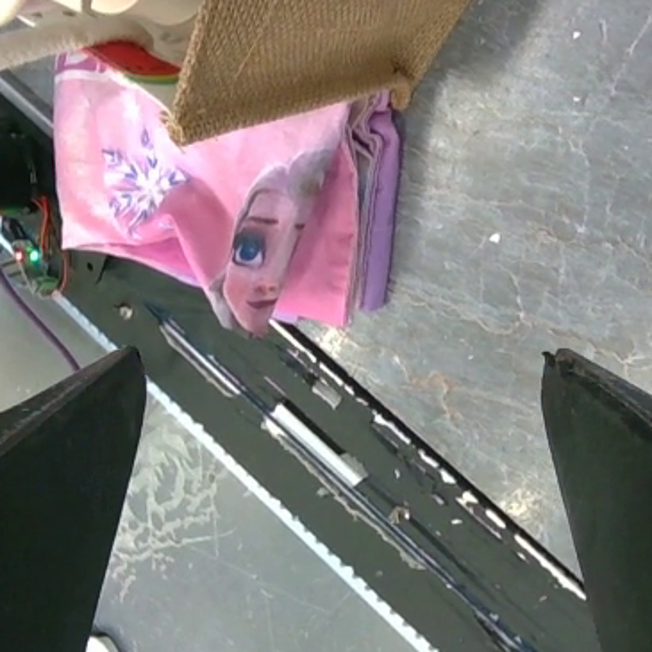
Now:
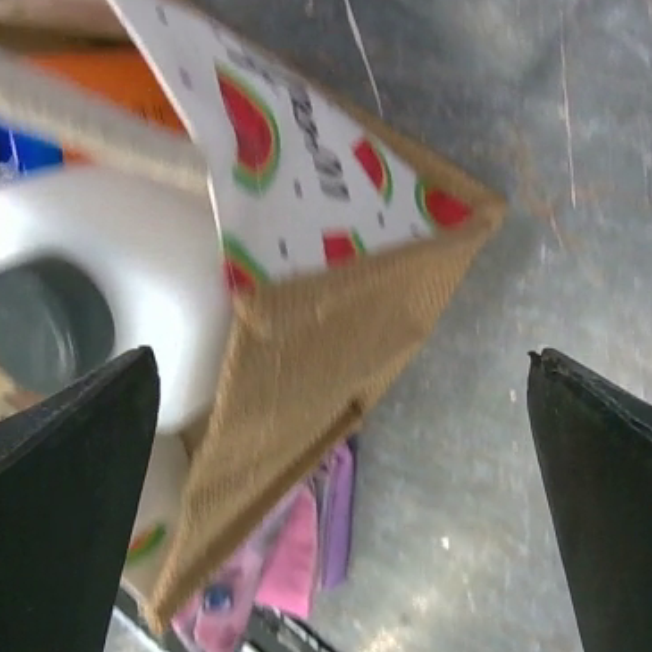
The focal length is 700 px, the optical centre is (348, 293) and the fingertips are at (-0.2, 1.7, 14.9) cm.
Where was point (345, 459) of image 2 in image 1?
[391, 142]
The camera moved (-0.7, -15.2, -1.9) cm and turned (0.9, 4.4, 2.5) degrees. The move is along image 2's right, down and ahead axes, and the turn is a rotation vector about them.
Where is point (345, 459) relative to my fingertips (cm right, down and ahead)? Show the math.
Match in image 1: (391, 142)
Lens distortion: small
With the camera's turn undone = (391, 142) rotated by (-0.9, -4.4, -2.5) degrees = (331, 153)
Disparity in y = 153 − 459 = -306 px
Pixels from centre = 153 − 293 = -140 px
Depth = (focal length × move down − pixels from centre × move ahead) ÷ disparity = (700 × (-15.2) − (-140) × (-1.9)) ÷ (-306) = (-10640 − 266) ÷ (-306) = -10906 ÷ (-306) = 35.6 cm
Right of the camera = (x − centre x) × depth ÷ focal length = (345 − 348) × 35.6 ÷ 700 = -0.2 cm
Down from the camera = (y − centre y) × depth ÷ focal length = (459 − 293) × 35.6 ÷ 700 = 8.4 cm
From the fingertips = (right, down, depth) − fingertips = (-0.2, 8.4, 35.6) − (-0.2, 1.7, 14.9) = (0.0, 6.7, 20.7) cm
If I closed now, would that point be between the fingertips? no
